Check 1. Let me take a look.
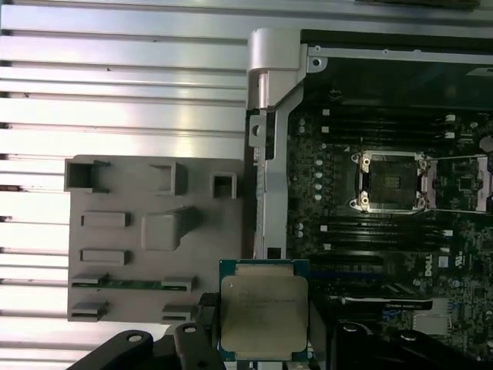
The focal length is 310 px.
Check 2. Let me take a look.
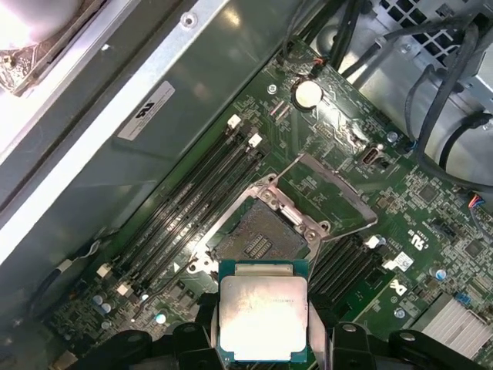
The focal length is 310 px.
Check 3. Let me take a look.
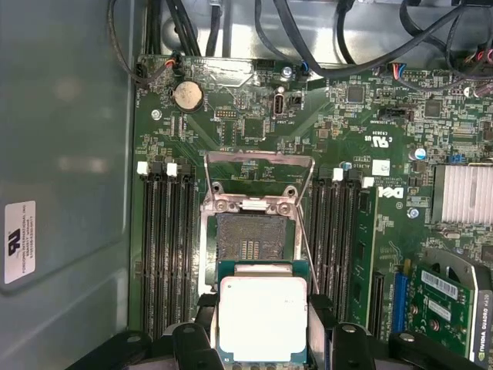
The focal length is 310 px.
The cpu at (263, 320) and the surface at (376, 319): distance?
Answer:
0.132 m
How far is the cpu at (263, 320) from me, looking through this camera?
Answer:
0.143 m
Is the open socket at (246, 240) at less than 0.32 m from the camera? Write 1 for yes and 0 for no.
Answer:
1
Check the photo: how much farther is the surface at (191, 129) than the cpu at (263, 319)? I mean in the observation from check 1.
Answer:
0.241 m
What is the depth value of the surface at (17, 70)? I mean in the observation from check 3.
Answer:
0.112 m
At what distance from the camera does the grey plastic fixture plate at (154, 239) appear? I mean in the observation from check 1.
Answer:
0.242 m
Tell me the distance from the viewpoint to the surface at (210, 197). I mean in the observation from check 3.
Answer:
0.226 m
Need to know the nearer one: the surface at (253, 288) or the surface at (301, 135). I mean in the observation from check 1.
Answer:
The surface at (253, 288)
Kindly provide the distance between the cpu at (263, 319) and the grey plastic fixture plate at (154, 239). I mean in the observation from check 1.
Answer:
0.128 m
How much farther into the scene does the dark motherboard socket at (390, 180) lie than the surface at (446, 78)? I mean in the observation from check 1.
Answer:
0.092 m
